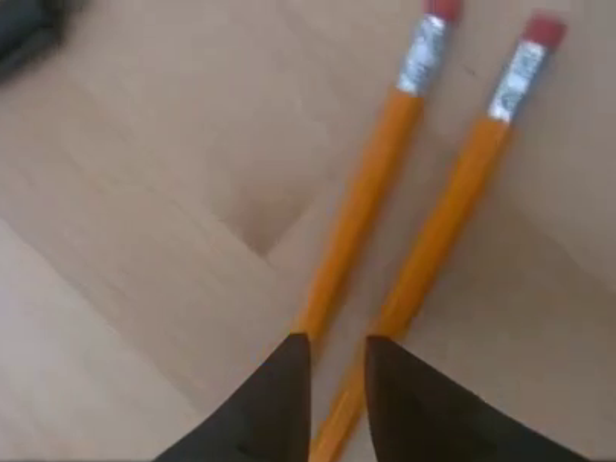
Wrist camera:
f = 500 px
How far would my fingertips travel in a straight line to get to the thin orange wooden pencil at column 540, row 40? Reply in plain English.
The straight-line distance between the gripper tips and the thin orange wooden pencil at column 540, row 40 is 73 mm.
